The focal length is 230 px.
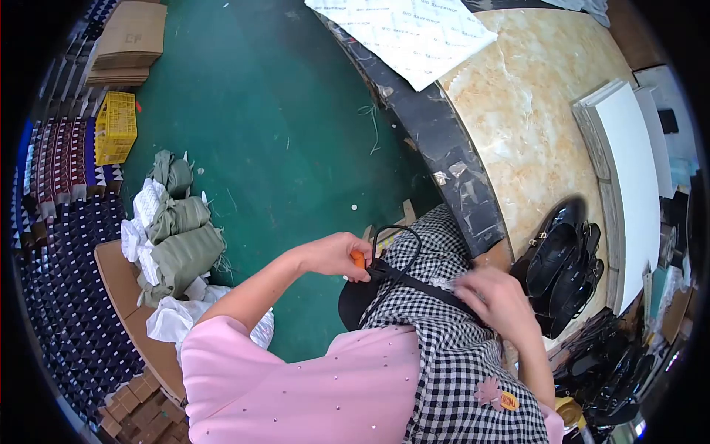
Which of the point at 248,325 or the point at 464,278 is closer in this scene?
the point at 248,325

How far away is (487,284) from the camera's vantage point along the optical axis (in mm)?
268

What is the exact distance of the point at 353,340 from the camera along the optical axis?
0.857 feet

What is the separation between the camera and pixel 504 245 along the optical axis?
354 mm

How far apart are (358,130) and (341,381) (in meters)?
1.05

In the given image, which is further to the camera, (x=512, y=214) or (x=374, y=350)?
(x=512, y=214)

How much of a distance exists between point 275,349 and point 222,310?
133.9 centimetres

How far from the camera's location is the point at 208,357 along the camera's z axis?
17.6 cm

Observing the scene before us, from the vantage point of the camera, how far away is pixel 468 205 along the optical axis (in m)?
0.35

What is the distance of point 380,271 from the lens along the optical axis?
375mm

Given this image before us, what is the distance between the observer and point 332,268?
0.34 metres

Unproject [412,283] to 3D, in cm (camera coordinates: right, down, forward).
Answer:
(8.9, 9.3, 36.9)

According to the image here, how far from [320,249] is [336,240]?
30 millimetres

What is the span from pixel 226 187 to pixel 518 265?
1436 mm

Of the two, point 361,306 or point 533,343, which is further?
point 361,306

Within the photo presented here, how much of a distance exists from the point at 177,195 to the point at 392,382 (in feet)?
6.05

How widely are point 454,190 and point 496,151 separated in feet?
0.34

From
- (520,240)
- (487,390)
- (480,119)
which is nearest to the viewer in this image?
(487,390)

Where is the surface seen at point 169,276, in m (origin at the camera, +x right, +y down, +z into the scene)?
(-0.994, 0.256, 0.855)

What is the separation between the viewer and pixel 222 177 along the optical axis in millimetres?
1184

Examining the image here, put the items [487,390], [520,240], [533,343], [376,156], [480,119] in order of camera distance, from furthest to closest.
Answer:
[376,156], [520,240], [480,119], [533,343], [487,390]

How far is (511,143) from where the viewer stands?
0.30m

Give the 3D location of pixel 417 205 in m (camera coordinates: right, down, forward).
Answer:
(0.276, -0.105, 1.047)
